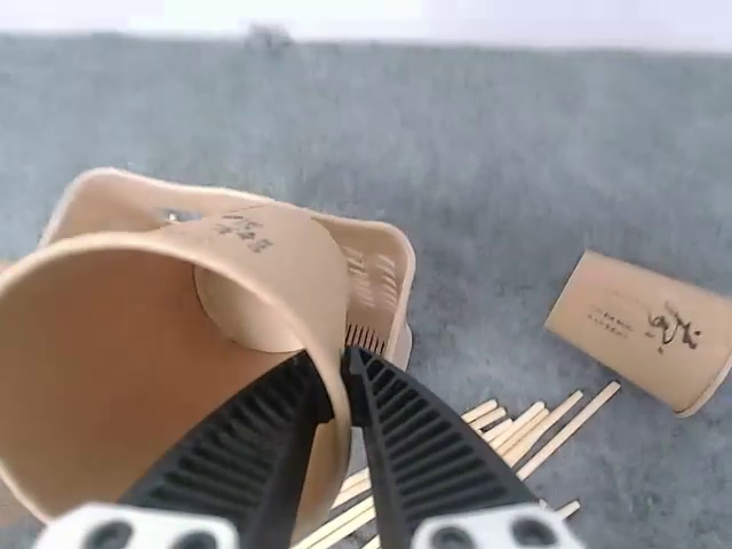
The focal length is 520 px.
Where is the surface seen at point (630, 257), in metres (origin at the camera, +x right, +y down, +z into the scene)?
(0.174, -0.008, 0.336)

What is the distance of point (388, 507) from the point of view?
0.084 m

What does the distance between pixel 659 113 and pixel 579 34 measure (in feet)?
0.272

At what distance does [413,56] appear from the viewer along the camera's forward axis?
15.87 inches

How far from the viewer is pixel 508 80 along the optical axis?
385 millimetres

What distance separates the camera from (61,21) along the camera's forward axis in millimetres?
452

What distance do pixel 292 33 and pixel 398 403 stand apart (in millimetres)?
394

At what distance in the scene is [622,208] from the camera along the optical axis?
1.136 ft

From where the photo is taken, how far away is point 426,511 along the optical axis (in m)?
0.080

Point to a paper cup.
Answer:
[150, 342]

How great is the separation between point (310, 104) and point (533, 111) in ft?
0.545

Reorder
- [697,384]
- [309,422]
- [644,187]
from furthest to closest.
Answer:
1. [644,187]
2. [697,384]
3. [309,422]

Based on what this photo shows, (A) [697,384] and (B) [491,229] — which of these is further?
(B) [491,229]

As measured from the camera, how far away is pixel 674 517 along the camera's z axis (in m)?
0.294

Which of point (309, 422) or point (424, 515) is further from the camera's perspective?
point (309, 422)

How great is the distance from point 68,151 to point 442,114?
11.82 inches

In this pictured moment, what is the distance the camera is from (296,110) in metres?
0.403

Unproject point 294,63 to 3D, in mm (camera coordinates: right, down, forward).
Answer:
(-54, -166, 418)
